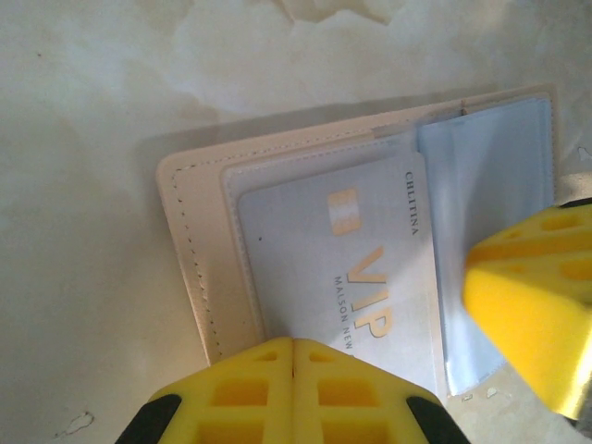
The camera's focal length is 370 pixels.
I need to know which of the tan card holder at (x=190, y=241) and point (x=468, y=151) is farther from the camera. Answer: My answer is point (x=468, y=151).
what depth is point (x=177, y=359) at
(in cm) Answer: Close to 8.7 centimetres.
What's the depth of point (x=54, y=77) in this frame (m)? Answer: Around 0.072 metres.
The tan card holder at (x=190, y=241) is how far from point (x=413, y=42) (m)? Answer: Around 0.097 metres.
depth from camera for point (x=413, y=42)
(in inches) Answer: That's 4.7 inches.
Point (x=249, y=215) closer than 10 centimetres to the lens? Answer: yes
